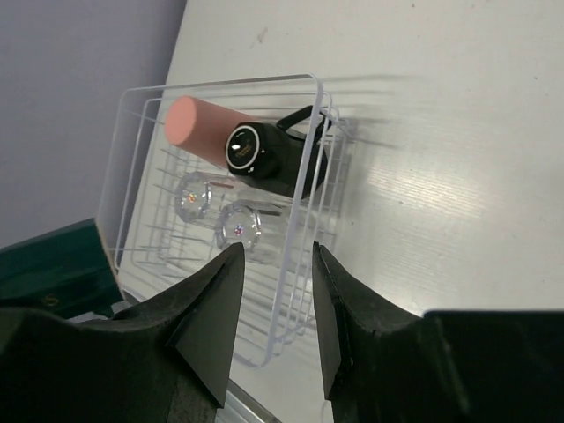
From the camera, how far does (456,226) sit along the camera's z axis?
35.6 centimetres

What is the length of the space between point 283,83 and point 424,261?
0.326 meters

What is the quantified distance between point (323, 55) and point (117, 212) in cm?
54.5

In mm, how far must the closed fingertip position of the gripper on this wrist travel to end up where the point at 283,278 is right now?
203

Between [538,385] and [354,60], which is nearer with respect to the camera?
[538,385]

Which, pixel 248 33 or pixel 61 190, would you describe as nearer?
pixel 248 33

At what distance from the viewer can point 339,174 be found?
17.54 inches

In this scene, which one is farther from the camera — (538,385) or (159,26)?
(159,26)

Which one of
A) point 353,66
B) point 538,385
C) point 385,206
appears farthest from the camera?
point 353,66

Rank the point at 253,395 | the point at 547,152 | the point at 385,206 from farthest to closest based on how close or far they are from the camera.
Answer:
the point at 253,395, the point at 385,206, the point at 547,152

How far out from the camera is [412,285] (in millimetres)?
375

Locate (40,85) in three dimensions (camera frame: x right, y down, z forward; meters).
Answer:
(-0.427, -0.213, 0.589)

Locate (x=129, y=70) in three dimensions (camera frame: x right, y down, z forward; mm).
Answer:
(-321, -282, 692)

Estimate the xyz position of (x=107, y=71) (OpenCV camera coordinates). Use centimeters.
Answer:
(-35.1, -26.6, 66.1)

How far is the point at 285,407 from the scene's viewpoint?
455 mm

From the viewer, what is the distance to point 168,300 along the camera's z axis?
0.086 meters

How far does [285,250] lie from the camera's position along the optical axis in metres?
0.341

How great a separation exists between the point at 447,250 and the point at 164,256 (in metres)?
0.496

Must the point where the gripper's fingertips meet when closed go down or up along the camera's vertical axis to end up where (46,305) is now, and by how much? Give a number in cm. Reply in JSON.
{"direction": "down", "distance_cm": 5.8}

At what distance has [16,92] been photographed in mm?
567

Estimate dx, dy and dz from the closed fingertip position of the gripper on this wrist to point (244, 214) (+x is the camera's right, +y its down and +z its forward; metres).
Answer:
(-0.044, -0.013, 0.239)

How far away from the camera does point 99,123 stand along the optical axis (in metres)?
0.674

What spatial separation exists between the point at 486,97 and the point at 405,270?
19.9 cm

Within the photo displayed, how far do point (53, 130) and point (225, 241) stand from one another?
0.454 m

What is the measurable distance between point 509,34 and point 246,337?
0.492m

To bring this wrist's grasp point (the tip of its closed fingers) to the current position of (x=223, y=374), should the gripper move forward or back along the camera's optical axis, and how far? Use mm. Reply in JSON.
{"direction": "back", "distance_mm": 39}

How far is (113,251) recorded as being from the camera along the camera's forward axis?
0.752m
